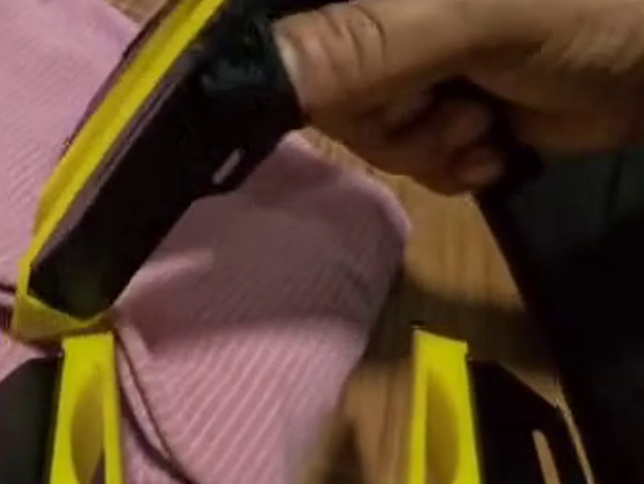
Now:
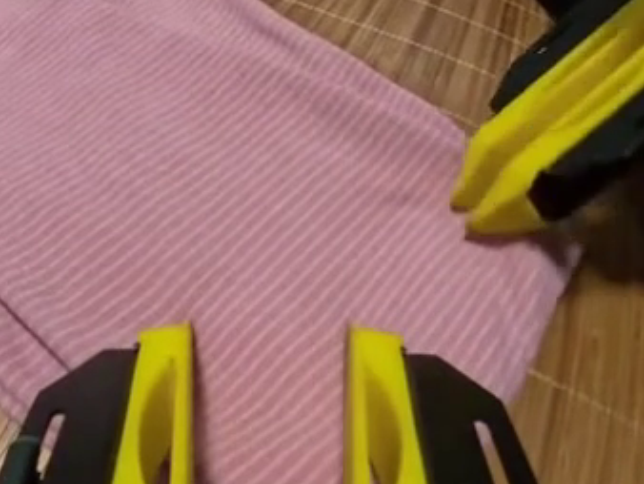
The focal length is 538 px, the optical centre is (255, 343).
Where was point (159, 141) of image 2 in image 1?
[52, 156]
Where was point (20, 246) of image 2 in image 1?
out of view
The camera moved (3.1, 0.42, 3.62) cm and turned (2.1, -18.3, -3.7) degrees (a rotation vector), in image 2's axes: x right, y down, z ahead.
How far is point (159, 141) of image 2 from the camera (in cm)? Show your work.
Same point in image 1: (52, 156)
Lens distortion: too large to triangulate
Estimated depth ~ 22.4 cm
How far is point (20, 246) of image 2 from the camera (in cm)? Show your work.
Same point in image 1: out of view, so can't triangulate
Estimated depth ~ 19.7 cm
